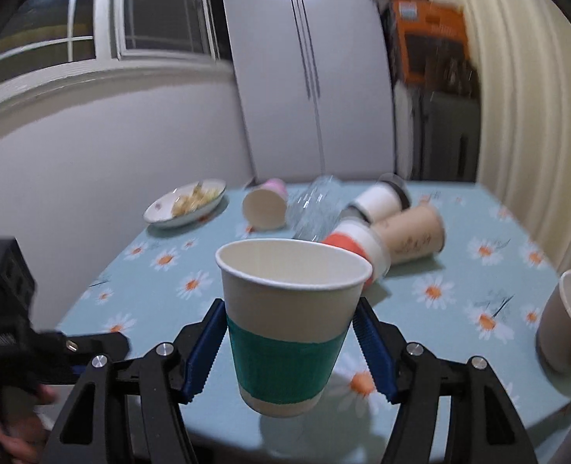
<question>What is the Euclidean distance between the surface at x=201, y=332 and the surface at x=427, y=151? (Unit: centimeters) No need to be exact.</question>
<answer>123 cm or so.</answer>
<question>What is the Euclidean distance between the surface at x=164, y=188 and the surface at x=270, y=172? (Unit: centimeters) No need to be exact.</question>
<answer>95 cm or so.</answer>
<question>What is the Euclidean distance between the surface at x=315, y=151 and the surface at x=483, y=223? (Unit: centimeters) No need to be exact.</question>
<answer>138 cm or so.</answer>
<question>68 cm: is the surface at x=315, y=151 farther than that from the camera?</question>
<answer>Yes.</answer>
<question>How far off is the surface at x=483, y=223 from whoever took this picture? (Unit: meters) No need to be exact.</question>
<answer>0.31 m.</answer>
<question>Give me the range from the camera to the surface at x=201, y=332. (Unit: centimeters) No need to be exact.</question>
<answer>8 cm or so.</answer>
